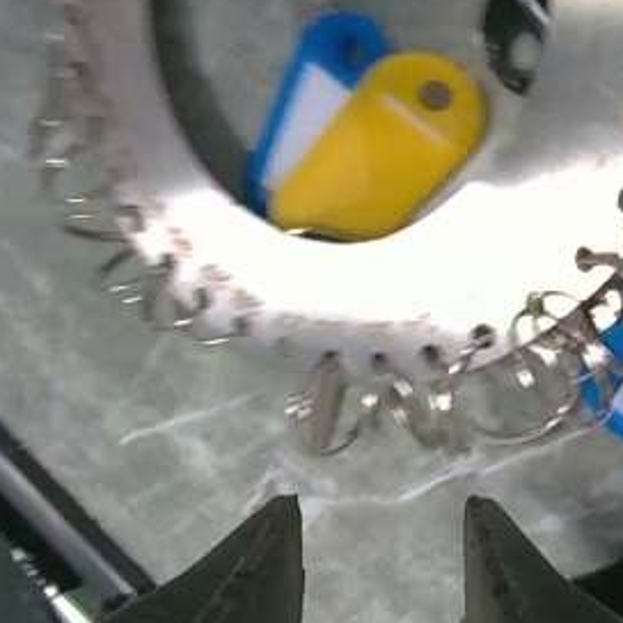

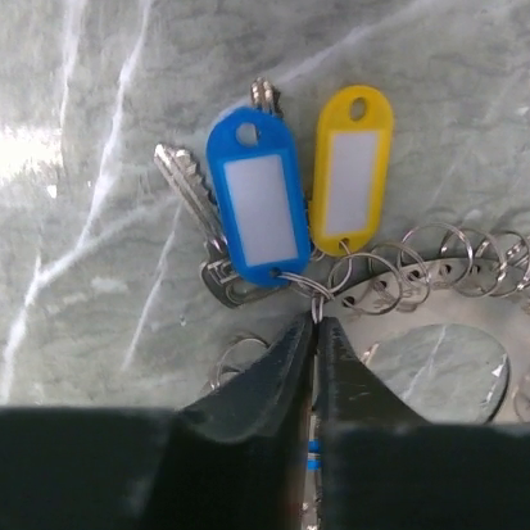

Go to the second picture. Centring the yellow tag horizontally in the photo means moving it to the left.
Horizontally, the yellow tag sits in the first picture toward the right.
